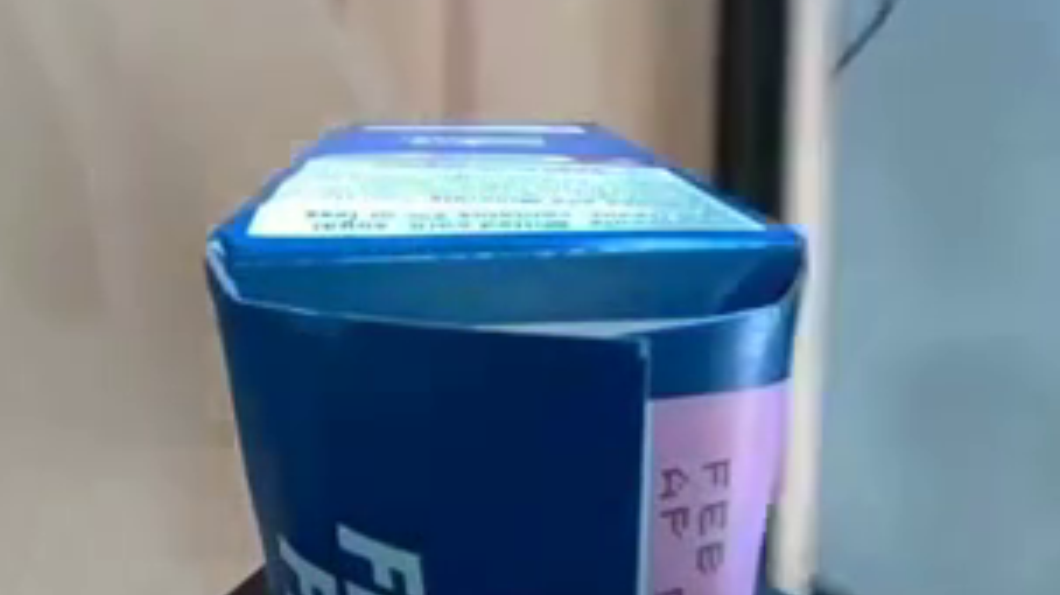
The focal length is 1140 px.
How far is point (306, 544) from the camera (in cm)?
7.3
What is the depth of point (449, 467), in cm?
6.8
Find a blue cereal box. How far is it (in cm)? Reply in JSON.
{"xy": [509, 306], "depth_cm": 6.8}
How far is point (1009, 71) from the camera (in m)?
1.30
